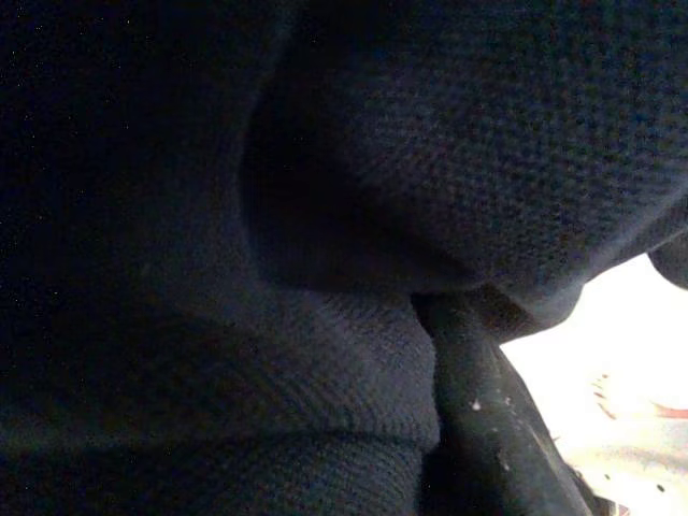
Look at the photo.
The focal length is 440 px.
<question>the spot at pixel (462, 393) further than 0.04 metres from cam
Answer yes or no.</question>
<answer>yes</answer>
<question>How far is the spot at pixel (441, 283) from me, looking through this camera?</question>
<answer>0.060 metres</answer>
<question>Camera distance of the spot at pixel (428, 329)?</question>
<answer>0.071 metres</answer>
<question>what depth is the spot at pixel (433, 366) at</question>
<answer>0.062 metres</answer>
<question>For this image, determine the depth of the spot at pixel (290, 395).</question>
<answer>0.052 metres</answer>
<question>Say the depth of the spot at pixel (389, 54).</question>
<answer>0.048 metres</answer>
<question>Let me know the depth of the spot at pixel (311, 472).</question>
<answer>0.052 metres</answer>
